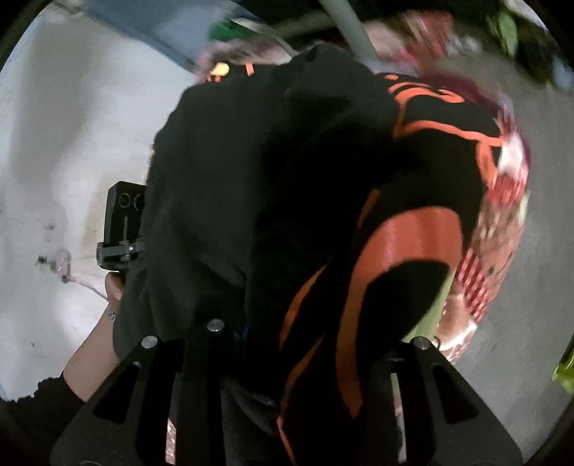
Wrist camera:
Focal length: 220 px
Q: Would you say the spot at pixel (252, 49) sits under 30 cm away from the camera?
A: no
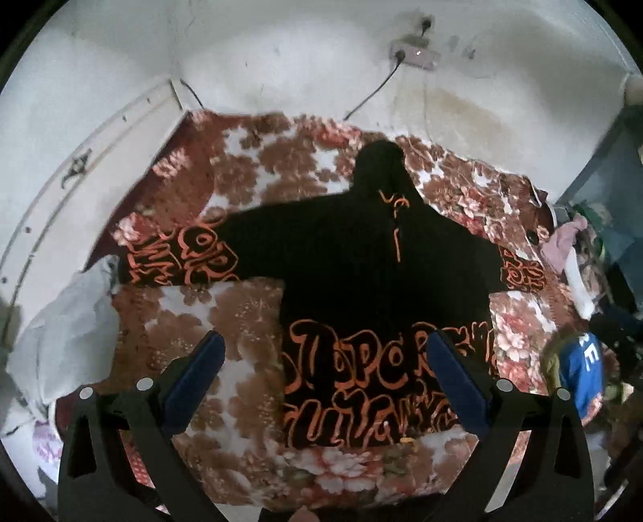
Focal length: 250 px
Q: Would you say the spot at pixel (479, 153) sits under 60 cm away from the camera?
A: no
